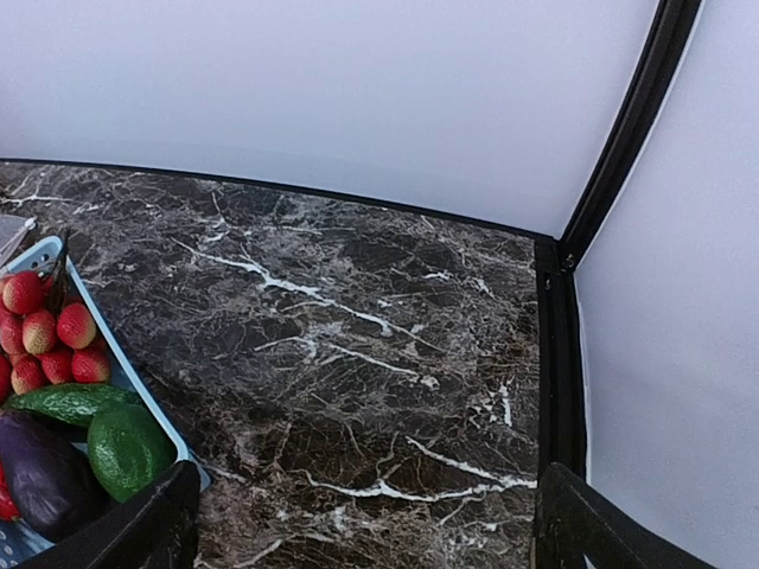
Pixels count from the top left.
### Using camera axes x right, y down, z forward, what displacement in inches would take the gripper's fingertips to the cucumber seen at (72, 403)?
(-9.5, 1.8, 6.6)

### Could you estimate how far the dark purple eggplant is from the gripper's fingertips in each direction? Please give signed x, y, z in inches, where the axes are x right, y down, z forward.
(-8.4, 3.5, 3.9)

